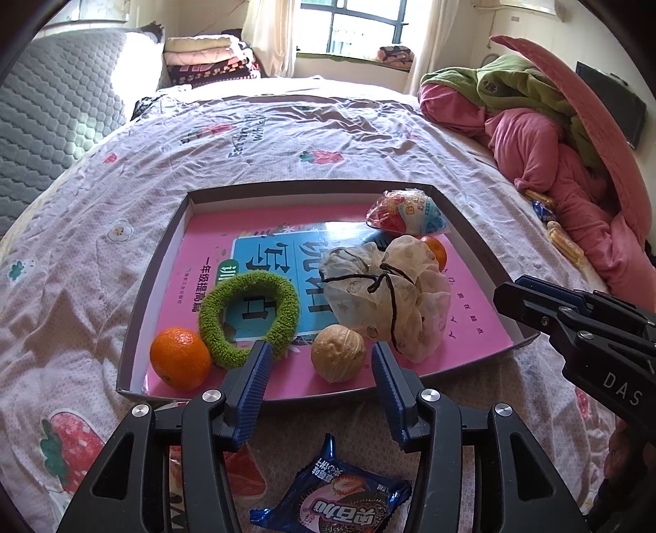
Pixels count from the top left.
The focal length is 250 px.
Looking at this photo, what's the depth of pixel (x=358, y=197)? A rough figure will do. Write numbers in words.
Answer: twenty-nine centimetres
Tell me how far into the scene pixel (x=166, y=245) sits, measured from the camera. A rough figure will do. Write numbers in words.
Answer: twenty centimetres
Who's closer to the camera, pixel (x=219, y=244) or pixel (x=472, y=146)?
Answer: pixel (x=219, y=244)
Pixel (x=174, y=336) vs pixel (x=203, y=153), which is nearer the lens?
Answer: pixel (x=174, y=336)
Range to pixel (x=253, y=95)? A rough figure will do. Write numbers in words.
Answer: sixty-seven centimetres
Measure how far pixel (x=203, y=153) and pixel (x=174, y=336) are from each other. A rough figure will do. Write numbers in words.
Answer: thirty-seven centimetres
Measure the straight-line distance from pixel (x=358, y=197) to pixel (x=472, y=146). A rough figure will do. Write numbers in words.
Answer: sixty-one centimetres
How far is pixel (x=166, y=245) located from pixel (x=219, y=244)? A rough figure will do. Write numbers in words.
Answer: five centimetres
